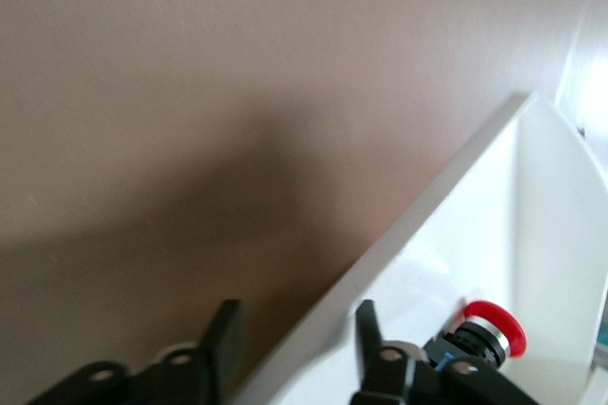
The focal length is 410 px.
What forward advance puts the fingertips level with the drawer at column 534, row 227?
Roughly 15.7 cm ahead of the tips.
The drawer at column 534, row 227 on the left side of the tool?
No.
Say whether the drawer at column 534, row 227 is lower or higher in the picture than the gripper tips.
In the picture, the drawer at column 534, row 227 appears higher than the gripper tips.
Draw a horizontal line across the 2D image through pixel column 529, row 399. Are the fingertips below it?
No.
